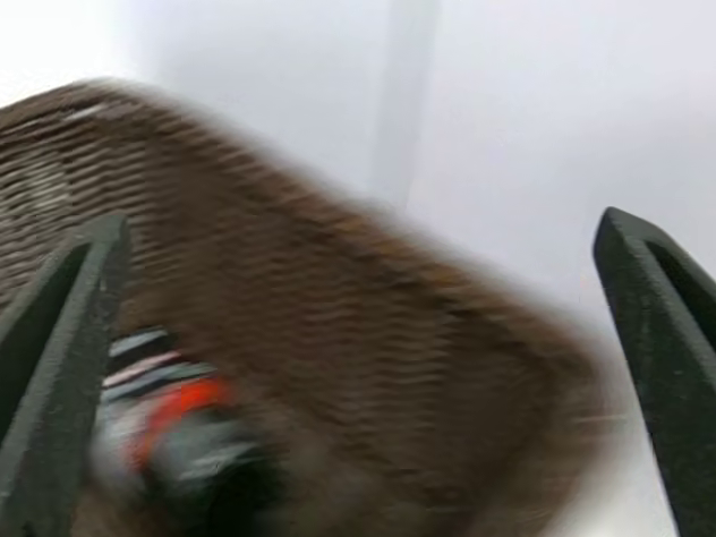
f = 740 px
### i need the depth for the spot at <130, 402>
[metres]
Approximately 0.345 m.

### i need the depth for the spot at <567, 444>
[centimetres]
Approximately 25.7 cm.

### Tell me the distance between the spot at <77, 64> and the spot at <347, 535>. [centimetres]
Approximately 32.2 cm.

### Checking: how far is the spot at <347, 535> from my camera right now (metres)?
Approximately 0.334 m.

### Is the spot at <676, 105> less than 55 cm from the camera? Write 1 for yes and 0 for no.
1

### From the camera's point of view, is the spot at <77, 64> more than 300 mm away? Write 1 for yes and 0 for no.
1

